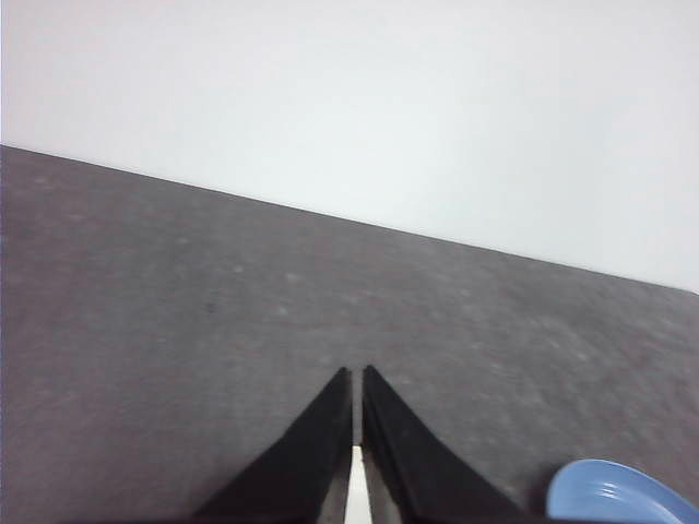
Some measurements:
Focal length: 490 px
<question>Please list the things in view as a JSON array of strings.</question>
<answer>["dark grey surface", "white background", "black gripper", "blue rounded dish", "white object partly hidden by the gripper"]</answer>
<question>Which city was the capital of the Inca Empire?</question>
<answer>The capital of the Inca Empire was Cusco.</answer>
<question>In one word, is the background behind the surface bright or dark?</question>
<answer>Bright</answer>
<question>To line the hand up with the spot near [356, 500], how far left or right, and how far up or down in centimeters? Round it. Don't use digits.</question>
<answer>Zero centimetres left, then twenty-three centimetres down</answer>
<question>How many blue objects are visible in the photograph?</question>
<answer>There is one blue object visible.</answer>
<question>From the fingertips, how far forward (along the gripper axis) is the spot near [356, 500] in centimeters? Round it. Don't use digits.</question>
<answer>Nineteen centimetres</answer>
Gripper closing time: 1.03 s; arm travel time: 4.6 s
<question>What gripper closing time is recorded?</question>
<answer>1.03 s</answer>
